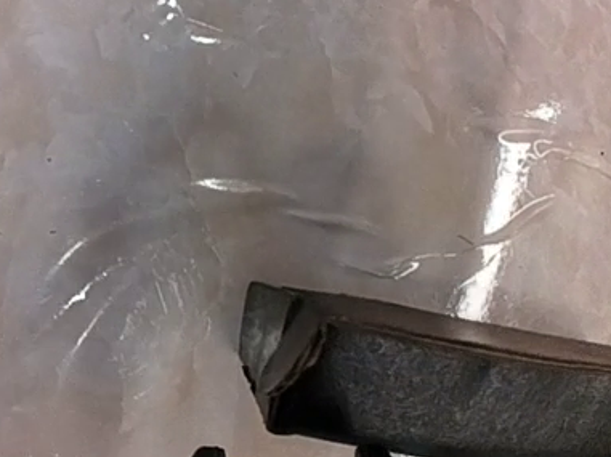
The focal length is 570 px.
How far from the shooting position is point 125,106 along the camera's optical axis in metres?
0.178

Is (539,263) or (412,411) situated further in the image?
(539,263)

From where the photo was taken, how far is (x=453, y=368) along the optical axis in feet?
0.329

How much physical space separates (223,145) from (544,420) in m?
0.128

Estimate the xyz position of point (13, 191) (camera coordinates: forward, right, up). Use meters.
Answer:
(0.169, -0.096, 0.011)

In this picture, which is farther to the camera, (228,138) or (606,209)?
(606,209)

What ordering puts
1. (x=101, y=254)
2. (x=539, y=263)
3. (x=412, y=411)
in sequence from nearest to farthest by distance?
(x=412, y=411) → (x=101, y=254) → (x=539, y=263)

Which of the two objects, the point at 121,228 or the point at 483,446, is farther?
the point at 121,228

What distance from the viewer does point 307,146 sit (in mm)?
188

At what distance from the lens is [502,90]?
0.665 ft

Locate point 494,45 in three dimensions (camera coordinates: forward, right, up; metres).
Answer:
(0.204, 0.074, 0.070)

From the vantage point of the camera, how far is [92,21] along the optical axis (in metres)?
0.178

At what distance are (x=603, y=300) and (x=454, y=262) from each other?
0.070 m

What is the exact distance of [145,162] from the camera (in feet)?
0.584

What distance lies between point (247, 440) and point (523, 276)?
0.113 m

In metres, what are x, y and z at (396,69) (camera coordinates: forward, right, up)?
(0.195, 0.033, 0.056)

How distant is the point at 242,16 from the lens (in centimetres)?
18.7

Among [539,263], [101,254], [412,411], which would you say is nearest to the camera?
[412,411]

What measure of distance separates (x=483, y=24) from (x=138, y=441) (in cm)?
19.6

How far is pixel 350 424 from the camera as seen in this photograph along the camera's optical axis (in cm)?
10.0

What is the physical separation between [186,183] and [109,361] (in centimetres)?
6.3

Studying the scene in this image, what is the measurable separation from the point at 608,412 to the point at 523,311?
0.311ft

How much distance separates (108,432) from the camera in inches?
6.69
